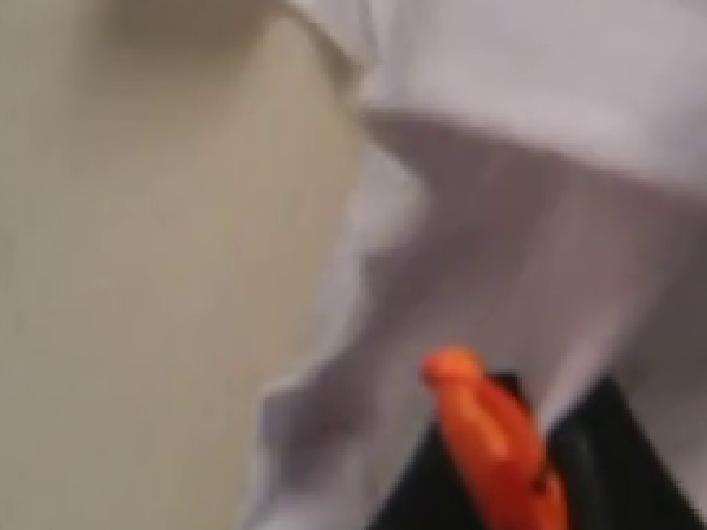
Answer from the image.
Depth reading at the orange tag seen at (495, 453)?
97 mm
Between the orange tag seen at (495, 453) and the spot at pixel (347, 9), what's the distance?
165 mm
What's the depth to the spot at pixel (271, 92)?
263 mm
From the camera's point of view, which is nearer: the spot at pixel (432, 520) or the spot at pixel (222, 253)?
the spot at pixel (432, 520)
Which is the more distant of the spot at pixel (638, 448) and the spot at pixel (250, 81)?
the spot at pixel (250, 81)
